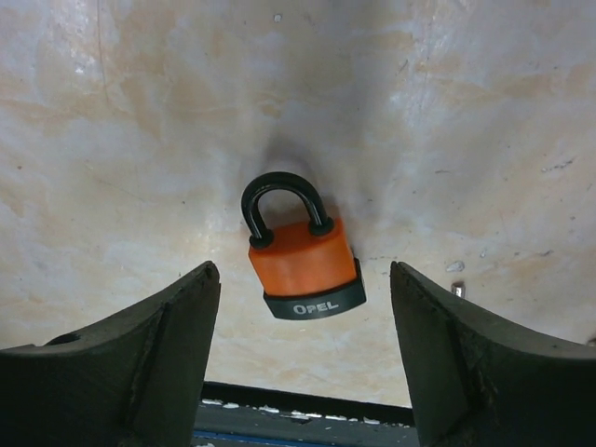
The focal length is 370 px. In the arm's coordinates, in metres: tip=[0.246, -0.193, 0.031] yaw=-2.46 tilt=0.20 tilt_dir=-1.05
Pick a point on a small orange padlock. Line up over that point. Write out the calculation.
Small orange padlock: pixel (307, 267)
Spot straight below the gripper: (305, 268)
Gap right in the picture: about 0.001 m
Gap up in the picture: about 0.000 m
Picture right, in the arm's axes = (cos(yaw), sin(yaw)) = (cos(-2.46), sin(-2.46)) = (-0.777, -0.630)
Picture up, in the arm's axes = (-sin(yaw), cos(yaw)) = (0.630, -0.777)
Move = gap right * picture right + gap up * picture up = 0.001 * (-0.777, -0.630) + 0.000 * (0.630, -0.777) = (-0.001, -0.001) m
New position = tip + move = (0.246, -0.193) + (-0.001, -0.001) = (0.245, -0.194) m
Distance to move = sqrt((-0.001)^2 + (-0.001)^2) = 0.001 m
Lined up to begin with (within 0.02 m)? 0.001 < 0.02, so yes
